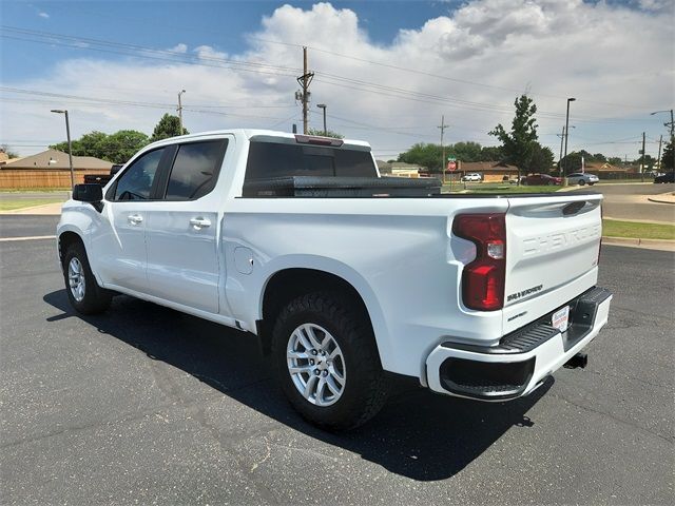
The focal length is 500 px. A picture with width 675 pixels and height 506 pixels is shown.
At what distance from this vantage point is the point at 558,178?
68.6m

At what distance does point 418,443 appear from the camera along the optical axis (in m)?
2.99

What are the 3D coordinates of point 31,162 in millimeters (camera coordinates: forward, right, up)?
(72375, -44655, 13143)

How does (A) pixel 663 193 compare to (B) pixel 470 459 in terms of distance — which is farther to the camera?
(A) pixel 663 193

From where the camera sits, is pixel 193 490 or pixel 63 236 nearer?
pixel 193 490

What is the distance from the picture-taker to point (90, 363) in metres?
4.27

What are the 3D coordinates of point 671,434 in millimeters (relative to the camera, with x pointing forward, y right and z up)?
(3072, 2065, -1126)

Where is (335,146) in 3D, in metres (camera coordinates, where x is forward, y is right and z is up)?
(4.61, -0.01, 0.99)

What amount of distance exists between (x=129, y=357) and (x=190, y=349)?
0.53 metres

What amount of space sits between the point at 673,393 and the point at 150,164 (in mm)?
4706

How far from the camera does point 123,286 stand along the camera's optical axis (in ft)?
15.9

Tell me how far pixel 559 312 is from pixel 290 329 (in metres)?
1.64

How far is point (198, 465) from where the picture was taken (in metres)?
2.75

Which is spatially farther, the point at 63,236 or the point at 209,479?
the point at 63,236

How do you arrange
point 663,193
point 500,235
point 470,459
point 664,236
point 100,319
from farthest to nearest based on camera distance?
1. point 663,193
2. point 664,236
3. point 100,319
4. point 470,459
5. point 500,235

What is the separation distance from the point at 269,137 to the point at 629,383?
11.1 ft

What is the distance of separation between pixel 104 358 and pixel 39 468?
1704 millimetres

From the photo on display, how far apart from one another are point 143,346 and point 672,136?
8264 cm

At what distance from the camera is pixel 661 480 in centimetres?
261

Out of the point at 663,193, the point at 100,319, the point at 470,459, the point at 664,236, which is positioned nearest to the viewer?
the point at 470,459

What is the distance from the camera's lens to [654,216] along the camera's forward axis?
1714 centimetres

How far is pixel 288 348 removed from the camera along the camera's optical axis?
3.21 meters

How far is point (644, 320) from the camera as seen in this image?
5.40 m
